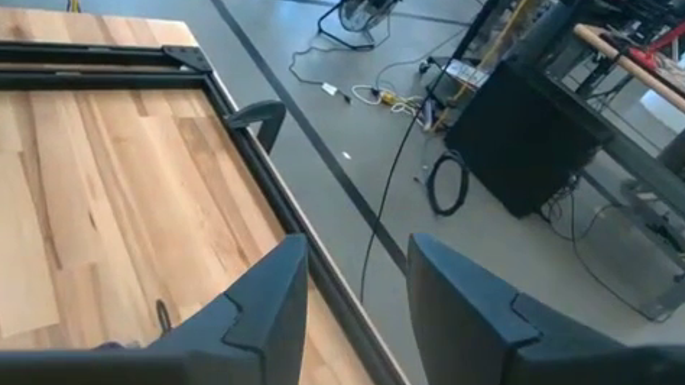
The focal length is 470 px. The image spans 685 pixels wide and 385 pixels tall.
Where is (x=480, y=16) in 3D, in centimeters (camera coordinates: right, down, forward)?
(90.3, -115.3, 307.7)

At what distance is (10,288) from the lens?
38.5cm

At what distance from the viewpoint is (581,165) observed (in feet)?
7.364

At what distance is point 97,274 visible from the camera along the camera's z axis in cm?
42.8

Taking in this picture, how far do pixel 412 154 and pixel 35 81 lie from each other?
205.8 centimetres

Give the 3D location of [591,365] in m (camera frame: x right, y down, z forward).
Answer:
(0.026, 0.018, 0.051)

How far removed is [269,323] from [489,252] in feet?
7.240

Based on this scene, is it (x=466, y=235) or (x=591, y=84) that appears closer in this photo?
(x=466, y=235)

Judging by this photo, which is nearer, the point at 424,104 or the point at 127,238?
the point at 127,238

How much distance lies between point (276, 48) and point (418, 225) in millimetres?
1318

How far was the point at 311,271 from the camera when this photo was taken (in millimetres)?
539

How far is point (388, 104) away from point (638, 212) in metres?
1.429

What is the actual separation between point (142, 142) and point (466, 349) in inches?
21.96

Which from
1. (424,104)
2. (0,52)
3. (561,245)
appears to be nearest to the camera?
(0,52)

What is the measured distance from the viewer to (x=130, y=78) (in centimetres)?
60.8

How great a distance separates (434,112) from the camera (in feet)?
9.217

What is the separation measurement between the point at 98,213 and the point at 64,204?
3.4 cm

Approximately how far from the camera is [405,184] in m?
2.244

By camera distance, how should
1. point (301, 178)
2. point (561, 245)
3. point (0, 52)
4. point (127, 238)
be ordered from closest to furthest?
1. point (127, 238)
2. point (0, 52)
3. point (301, 178)
4. point (561, 245)

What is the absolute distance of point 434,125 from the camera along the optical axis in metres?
2.721

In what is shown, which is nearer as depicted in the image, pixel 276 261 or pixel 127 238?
pixel 276 261

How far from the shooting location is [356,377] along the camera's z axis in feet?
1.571

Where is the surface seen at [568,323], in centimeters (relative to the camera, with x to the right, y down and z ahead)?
(3.2, 1.8, 6.9)
